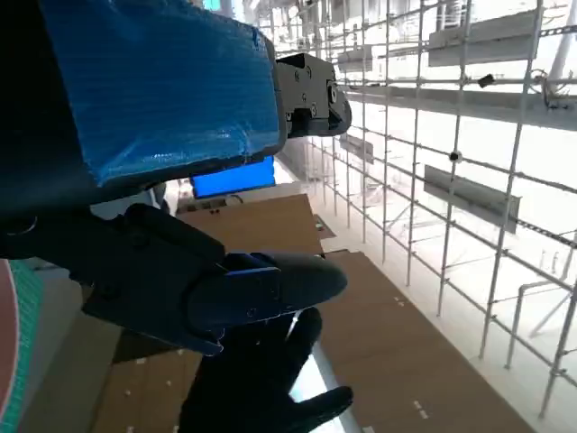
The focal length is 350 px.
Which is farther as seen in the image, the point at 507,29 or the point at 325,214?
the point at 325,214

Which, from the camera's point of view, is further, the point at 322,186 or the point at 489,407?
the point at 322,186

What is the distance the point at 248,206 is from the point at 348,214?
1.318 meters

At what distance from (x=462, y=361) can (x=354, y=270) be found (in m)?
1.246

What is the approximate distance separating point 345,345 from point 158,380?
1402 millimetres

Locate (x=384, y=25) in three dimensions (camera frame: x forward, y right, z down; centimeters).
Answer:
(338.1, 93.7, -185.9)

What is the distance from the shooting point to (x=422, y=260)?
11.181ft

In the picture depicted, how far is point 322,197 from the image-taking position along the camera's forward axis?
5.186m

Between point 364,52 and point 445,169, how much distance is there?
5.185 ft

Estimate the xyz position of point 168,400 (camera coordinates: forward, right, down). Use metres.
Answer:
(2.430, -0.825, 1.256)

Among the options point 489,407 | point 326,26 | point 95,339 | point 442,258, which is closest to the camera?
point 489,407

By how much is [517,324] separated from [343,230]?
2.338 meters

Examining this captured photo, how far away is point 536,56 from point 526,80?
132 millimetres

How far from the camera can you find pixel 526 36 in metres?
2.024

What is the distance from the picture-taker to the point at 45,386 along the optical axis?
178.5cm

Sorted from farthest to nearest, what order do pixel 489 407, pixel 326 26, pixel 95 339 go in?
pixel 326 26 → pixel 95 339 → pixel 489 407

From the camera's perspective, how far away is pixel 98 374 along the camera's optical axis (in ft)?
8.048

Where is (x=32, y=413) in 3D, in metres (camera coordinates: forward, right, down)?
(1.651, -1.198, 0.918)

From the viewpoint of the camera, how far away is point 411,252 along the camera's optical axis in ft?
11.679

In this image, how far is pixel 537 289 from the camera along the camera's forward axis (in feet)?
8.120

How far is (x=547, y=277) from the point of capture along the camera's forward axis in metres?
2.370

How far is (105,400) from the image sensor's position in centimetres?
245.5

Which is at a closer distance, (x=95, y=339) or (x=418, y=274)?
(x=95, y=339)
